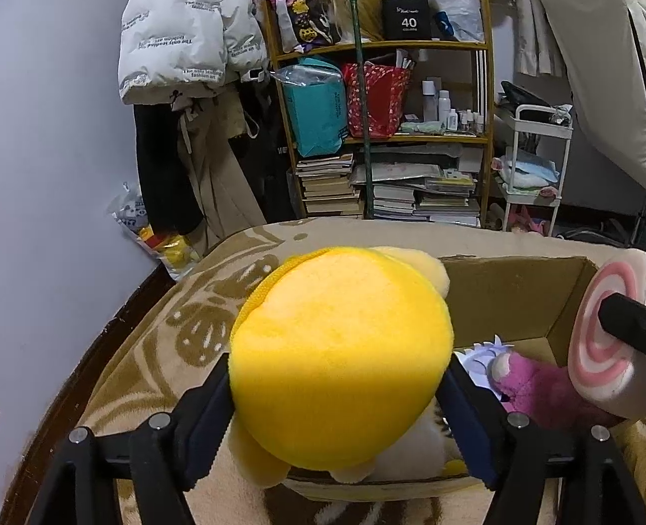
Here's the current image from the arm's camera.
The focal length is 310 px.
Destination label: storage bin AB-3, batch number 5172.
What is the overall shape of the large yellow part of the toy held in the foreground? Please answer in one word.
Round
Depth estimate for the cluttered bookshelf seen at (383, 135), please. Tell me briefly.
Around 929 millimetres.
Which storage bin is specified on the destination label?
Storage bin AB-3
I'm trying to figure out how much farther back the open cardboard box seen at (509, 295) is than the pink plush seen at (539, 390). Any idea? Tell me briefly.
69 millimetres behind.
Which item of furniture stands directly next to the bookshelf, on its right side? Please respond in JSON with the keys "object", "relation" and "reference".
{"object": "white trolley", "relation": "next to", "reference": "bookshelf"}
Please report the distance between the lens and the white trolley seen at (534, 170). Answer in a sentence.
The camera is 770 millimetres from the white trolley seen at (534, 170).
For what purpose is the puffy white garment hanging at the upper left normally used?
It is normally worn to keep a person warm in cold weather.
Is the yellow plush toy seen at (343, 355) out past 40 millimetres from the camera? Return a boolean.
True
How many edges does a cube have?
A cube has twelve edges.
